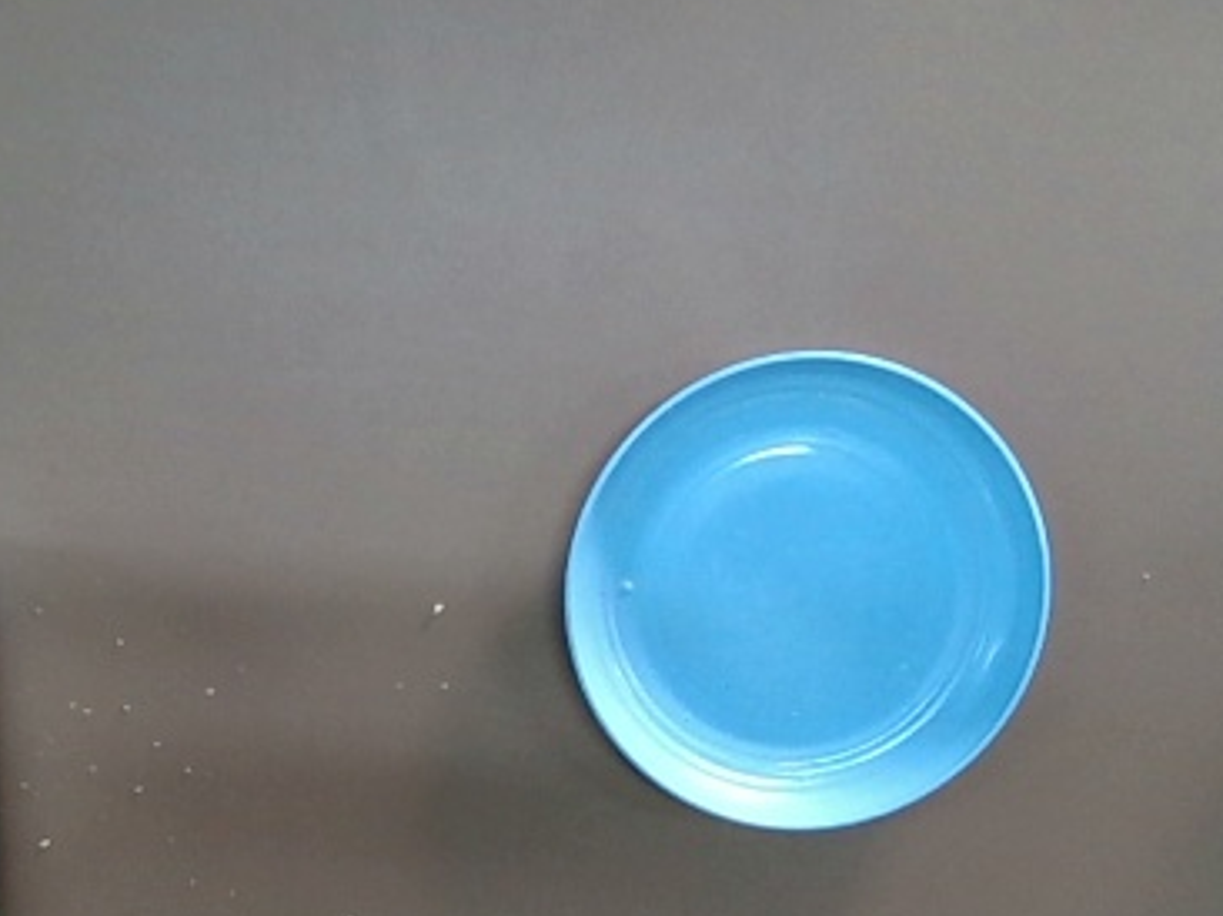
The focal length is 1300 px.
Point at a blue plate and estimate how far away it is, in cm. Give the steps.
Location: (813, 569)
Opposite edges: (566, 591), (1047, 591)
Apparent size = 1047 - 566 = 481 px
Real size ≈ 19.7 cm
Depth = focal length · real size / apparent size = 1300 · 19.7 / 481 = 53.2 cm
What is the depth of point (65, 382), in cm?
53.4
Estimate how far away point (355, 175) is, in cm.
52.5
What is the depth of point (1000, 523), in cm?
53.1
